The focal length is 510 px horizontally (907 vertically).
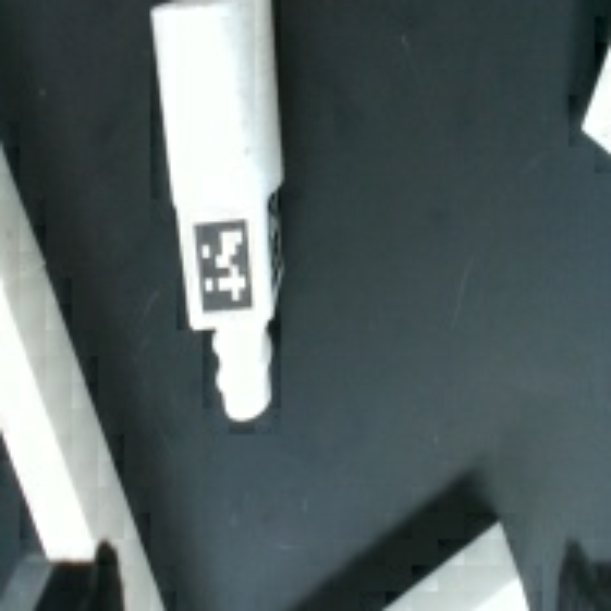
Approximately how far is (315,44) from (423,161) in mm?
52

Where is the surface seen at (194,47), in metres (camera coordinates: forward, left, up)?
(0.178, 0.038, 0.049)

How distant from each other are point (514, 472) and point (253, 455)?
116 millimetres

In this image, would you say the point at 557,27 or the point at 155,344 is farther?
the point at 155,344

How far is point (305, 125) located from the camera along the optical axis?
218 millimetres

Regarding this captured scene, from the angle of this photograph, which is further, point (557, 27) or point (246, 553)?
point (246, 553)

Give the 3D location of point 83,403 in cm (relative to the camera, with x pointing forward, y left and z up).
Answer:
(23.6, 10.1, -2.5)

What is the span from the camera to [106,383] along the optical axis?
0.240 meters

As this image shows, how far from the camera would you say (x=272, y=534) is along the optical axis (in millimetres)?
238

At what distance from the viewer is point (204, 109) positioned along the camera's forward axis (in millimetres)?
182

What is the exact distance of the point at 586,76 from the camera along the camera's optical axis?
0.204 meters

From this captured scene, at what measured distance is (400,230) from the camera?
0.715 feet

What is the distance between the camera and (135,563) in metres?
0.240

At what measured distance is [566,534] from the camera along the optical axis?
0.738 ft

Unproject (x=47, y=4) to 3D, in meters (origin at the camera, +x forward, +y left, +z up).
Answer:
(0.223, 0.110, 0.072)

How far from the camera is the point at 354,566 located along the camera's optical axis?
0.236 metres

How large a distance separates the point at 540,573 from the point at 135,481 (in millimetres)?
187

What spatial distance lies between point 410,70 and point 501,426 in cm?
9.4

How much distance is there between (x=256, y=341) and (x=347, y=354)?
0.043 m

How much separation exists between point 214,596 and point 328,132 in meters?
0.134

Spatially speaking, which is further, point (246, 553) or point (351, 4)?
point (246, 553)
